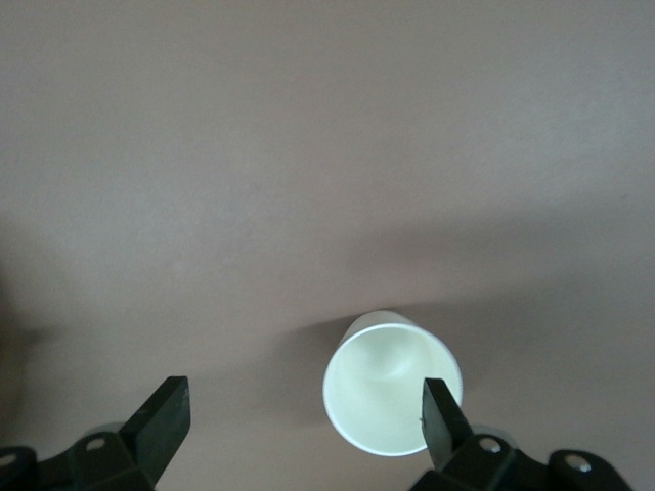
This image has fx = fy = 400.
[request] Forward distance along the gripper's axis, fingertips to the cup?
A: 138 mm B: 413 mm C: 80 mm D: 239 mm
[reply] A: 138 mm
[request] Sideways distance, fingertips to the cup?
A: 50 mm left B: 50 mm right
[reply] B: 50 mm right
